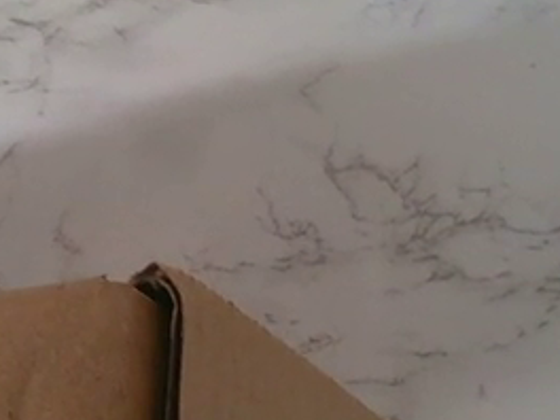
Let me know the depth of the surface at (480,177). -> 26.0 cm
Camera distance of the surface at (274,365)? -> 12.9 cm
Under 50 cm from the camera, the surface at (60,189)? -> yes
